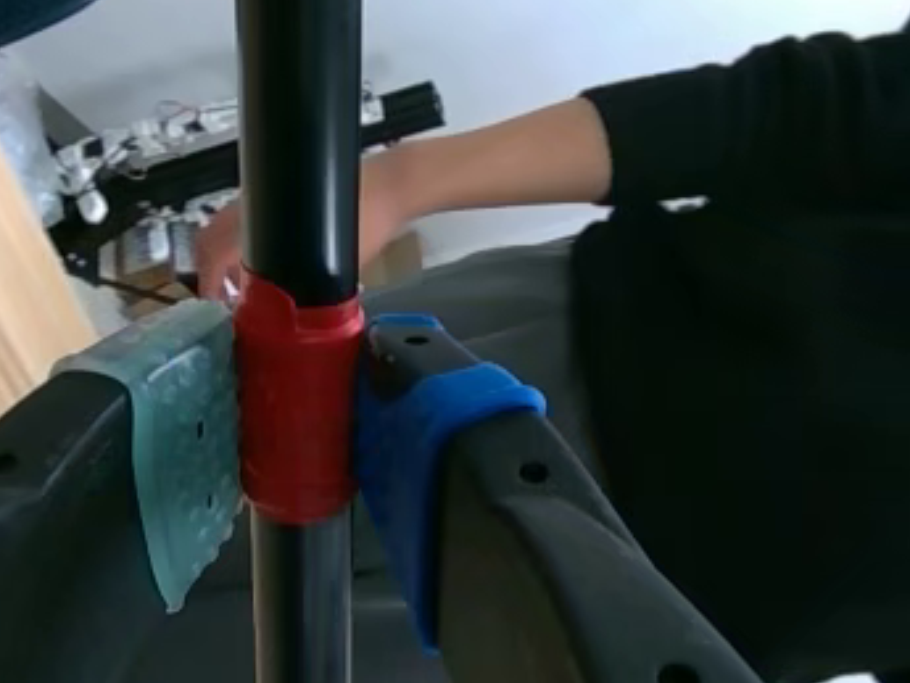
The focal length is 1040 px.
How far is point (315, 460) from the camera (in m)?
0.121
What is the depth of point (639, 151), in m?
0.643
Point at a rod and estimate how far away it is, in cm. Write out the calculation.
Pixel: (291, 93)
Opposite edges: (236, 326), (362, 326)
Apparent size = 362 - 236 = 126 px
Real size ≈ 1.4 cm
Distance = focal length · real size / apparent size = 1040 · 1.4 / 126 = 11.6 cm
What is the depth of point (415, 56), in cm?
190.5
